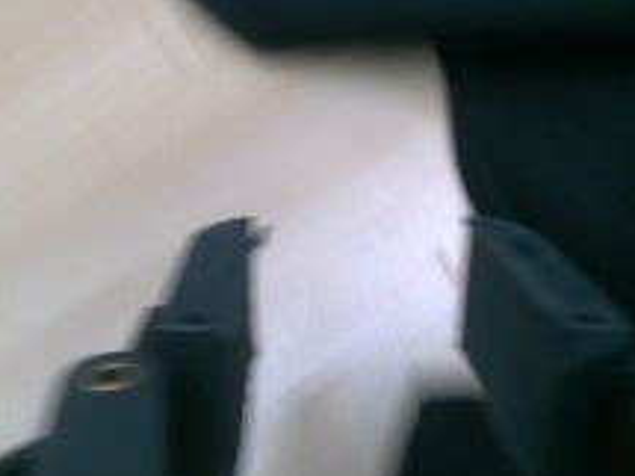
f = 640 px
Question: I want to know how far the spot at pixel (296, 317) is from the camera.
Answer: 0.153 m

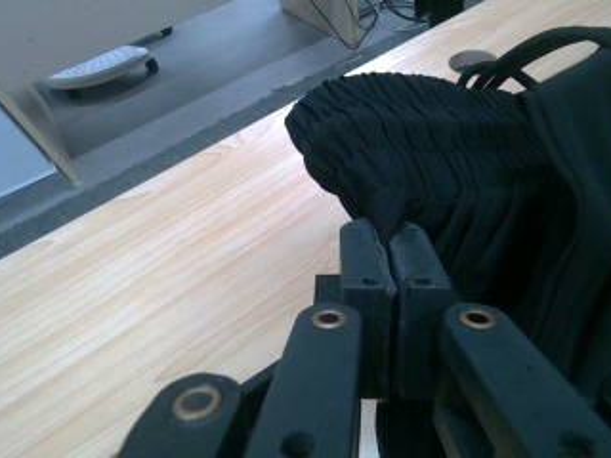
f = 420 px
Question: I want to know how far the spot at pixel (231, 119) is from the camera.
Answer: 1.446 m

